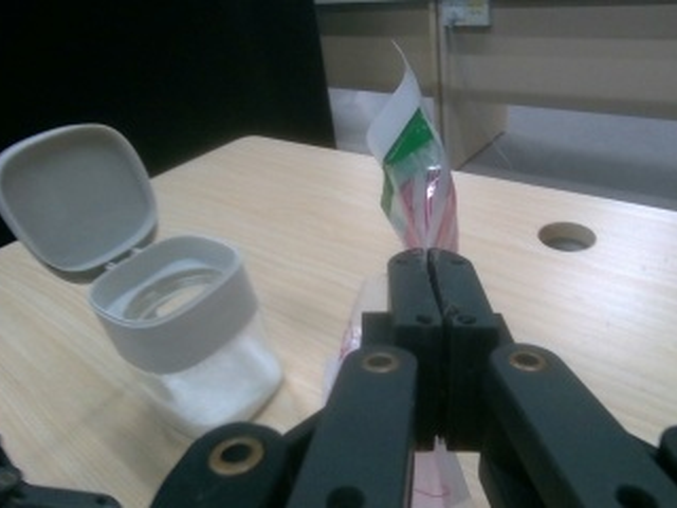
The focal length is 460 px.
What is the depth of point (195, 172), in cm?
64.5
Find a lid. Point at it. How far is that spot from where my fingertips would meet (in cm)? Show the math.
Where the fingertips would meet: at (418, 281), depth ~ 11.2 cm
Lid: at (72, 197), depth ~ 25.5 cm
Forward = object depth - fingertip depth = 25.5 - 11.2 = 14.3 cm
Right of the fingertips ~ -18.1 cm
Down from the fingertips ~ -3.8 cm
Distance = sqrt(forward**2 + right**2 + down**2) = sqrt(14.3**2 + (-18.1)**2 + (-3.8)**2) = 23.4 cm
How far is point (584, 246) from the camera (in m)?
0.41
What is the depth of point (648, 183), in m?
1.79
